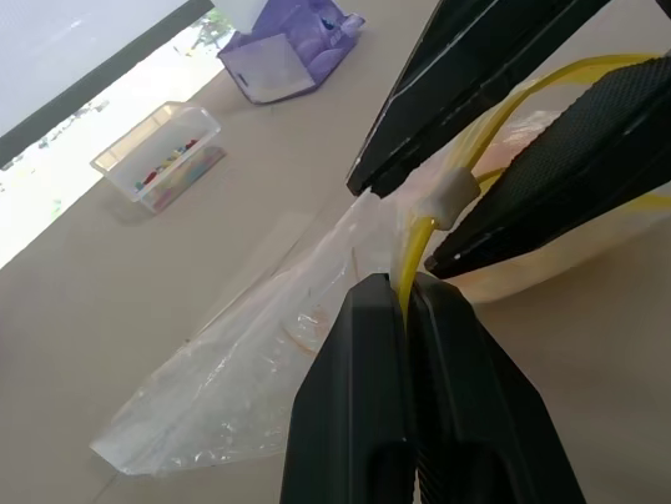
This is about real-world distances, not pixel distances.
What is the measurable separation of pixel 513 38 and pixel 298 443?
0.063 m

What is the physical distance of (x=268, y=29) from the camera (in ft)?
1.327

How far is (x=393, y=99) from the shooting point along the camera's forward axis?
0.082 m

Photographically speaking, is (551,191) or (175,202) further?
(175,202)

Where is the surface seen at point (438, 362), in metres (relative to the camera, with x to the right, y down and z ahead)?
(0.014, 0.015, 0.067)

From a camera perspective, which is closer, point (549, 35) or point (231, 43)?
point (549, 35)

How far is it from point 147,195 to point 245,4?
0.182 meters

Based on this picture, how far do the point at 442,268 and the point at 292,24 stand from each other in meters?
0.365

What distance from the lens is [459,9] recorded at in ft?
0.227

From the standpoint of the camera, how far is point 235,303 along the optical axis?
10.33 inches

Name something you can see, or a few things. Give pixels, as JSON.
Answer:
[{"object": "clear plastic bag", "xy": [238, 372]}, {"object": "orange snack", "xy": [529, 137]}]

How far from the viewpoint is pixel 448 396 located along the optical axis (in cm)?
6.2

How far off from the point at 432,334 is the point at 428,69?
41mm

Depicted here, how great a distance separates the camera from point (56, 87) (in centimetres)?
65.9

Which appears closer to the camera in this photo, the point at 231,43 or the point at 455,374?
the point at 455,374

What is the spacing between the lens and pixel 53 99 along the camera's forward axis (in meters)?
0.659

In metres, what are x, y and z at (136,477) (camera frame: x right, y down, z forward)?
(-0.084, 0.096, 0.209)

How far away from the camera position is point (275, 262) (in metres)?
0.274
